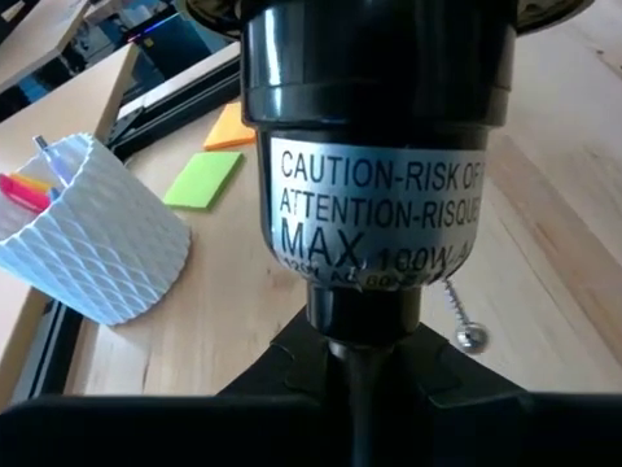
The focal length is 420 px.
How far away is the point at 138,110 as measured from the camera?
24.04 inches

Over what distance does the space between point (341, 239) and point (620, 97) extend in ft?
1.039

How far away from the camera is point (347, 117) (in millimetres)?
61

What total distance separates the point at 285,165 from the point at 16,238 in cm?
28.4

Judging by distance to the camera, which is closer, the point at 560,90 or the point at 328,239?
the point at 328,239

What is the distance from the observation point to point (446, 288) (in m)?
0.255

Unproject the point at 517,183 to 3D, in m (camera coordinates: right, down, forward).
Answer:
(0.138, -0.033, 0.279)

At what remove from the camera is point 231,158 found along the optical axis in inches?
17.53

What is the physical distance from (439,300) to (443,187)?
0.662 ft

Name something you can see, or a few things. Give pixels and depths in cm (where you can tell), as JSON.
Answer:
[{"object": "black socket", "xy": [377, 155], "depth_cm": 6.2}, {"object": "pull chain", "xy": [463, 323]}]

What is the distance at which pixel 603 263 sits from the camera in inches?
8.80

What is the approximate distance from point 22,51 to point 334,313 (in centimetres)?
247.7

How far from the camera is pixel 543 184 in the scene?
0.269 metres

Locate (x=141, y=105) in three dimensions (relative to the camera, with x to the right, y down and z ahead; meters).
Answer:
(-0.247, -0.186, 0.612)

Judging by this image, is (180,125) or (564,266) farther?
(180,125)

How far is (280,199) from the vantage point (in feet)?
0.231

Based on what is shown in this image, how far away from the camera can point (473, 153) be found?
0.067 metres

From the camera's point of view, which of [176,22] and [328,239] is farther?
[176,22]
